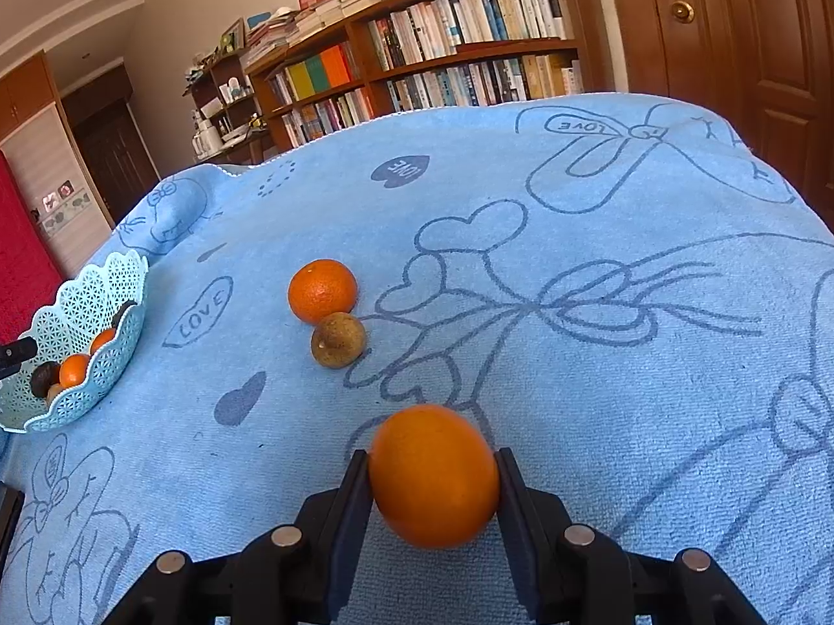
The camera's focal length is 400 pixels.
In the OpenGL convention, where the camera looks down the negative z axis, which object has the more negative z value, the orange at (x=434, y=476) or the small brown fruit at (x=340, y=338)?
The small brown fruit.
If one arm comes in from the left edge of the photo and another from the right, which arm is farther from the basket at (x=103, y=298), right or left?
Right.
With +z pointing forward from the camera, does the orange at (x=434, y=476) have the lesser z coordinate compared with the small brown fruit at (x=340, y=338)?
Yes.
If you crop this photo from the bottom edge upward, is the orange at (x=434, y=476) the last of the two to be cut away, compared with the small brown fruit at (x=340, y=338)?
No.
